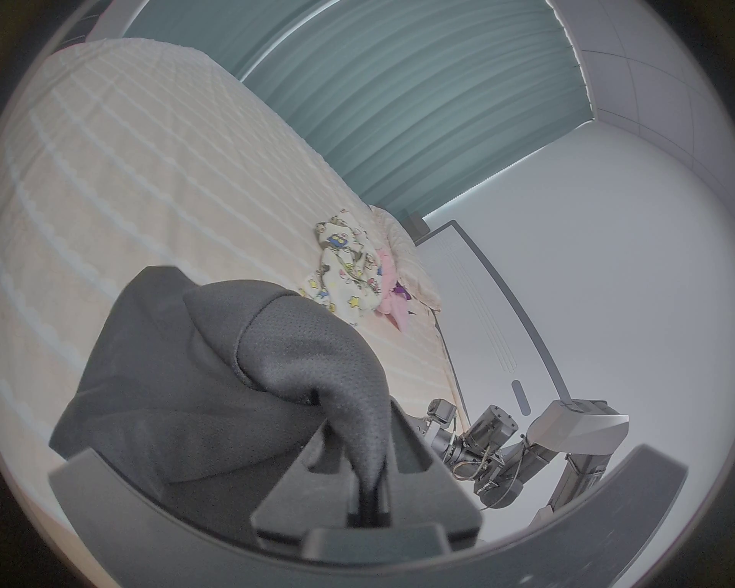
Verify: point x=322, y=264 has smaller depth from the camera than point x=380, y=205.
=> yes
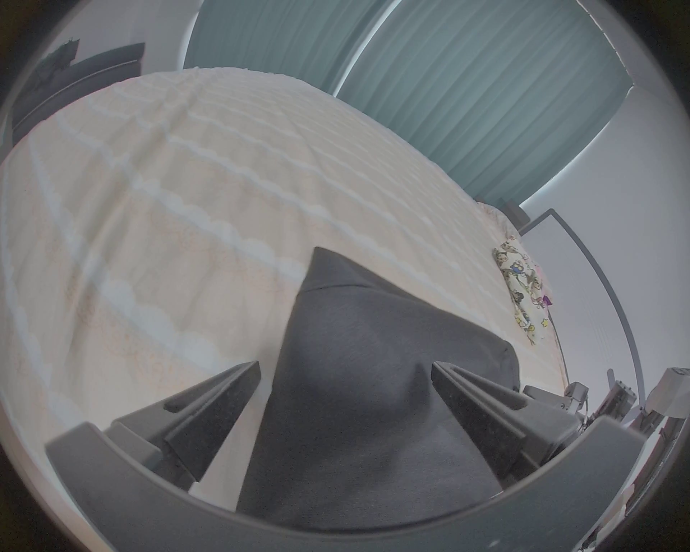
Verify: point x=288, y=436 has smaller depth from the camera than point x=344, y=267.
=> yes
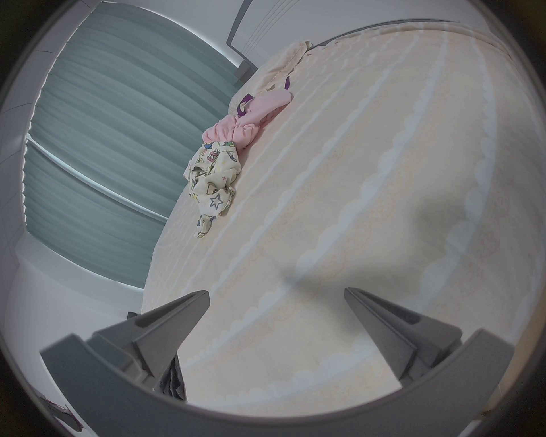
Verify: point x=229, y=230 has smaller depth from the camera than point x=233, y=89.
=> yes
